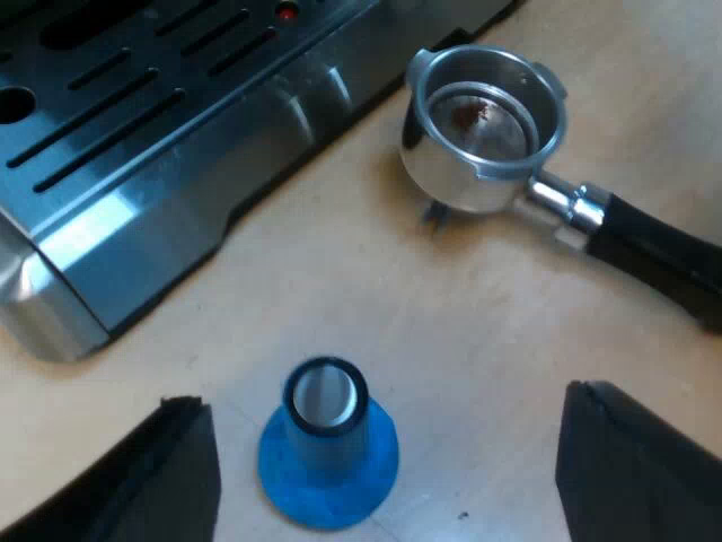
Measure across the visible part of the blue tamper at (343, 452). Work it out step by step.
True span: about 5.0 cm
Opposite edges: (269, 417), (397, 478)
Span in the image = sqrt((397 - 269)^2 + (478 - 417)^2) = 142 px
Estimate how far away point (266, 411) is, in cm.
26.2
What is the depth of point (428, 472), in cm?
25.4
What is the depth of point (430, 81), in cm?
26.5
